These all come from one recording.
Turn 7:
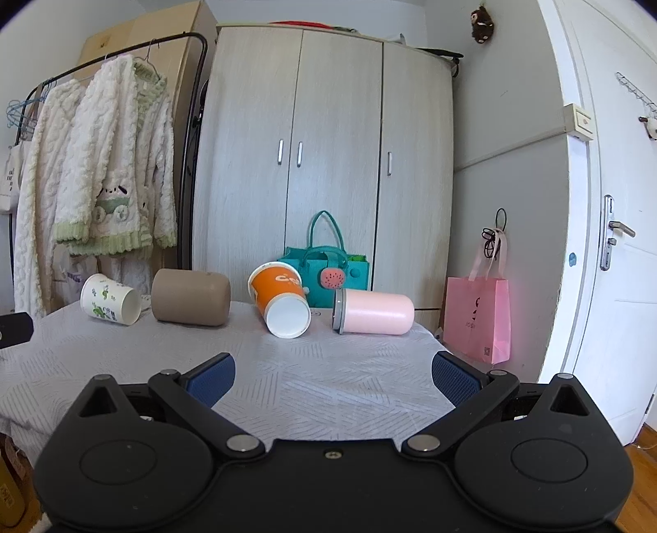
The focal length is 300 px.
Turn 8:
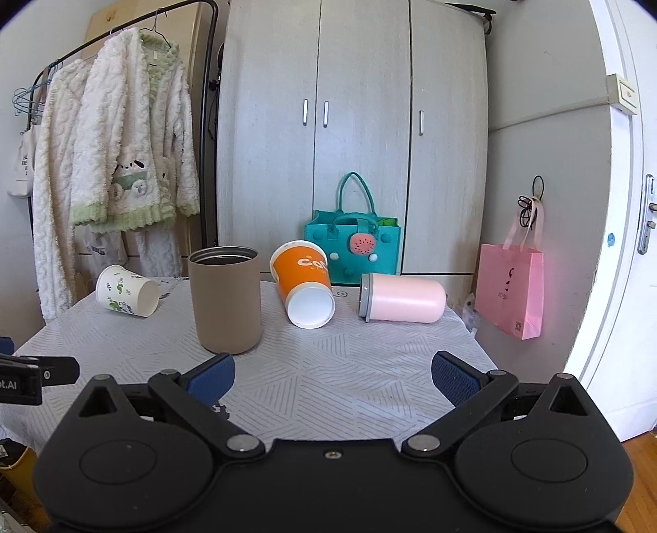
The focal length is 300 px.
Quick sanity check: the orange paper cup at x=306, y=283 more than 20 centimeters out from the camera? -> Yep.
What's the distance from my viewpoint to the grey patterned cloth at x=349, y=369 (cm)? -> Approximately 30.1 centimeters.
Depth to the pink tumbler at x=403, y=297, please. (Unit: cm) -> About 38.3 centimeters.
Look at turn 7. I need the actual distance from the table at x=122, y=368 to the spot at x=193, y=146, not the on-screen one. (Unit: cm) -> 131.0 centimeters or so.
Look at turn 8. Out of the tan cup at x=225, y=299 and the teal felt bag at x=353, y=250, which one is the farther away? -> The teal felt bag, it's more distant.
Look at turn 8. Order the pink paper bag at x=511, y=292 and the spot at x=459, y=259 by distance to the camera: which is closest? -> The pink paper bag at x=511, y=292, it seems.
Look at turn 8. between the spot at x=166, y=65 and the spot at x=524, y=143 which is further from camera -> I'd go with the spot at x=524, y=143.
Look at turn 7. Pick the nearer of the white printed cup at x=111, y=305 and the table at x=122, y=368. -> Going with the table.
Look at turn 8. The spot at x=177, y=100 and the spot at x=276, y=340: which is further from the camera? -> That's the spot at x=177, y=100.
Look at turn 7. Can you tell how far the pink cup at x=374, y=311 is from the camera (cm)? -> Looks like 41.5 centimeters.
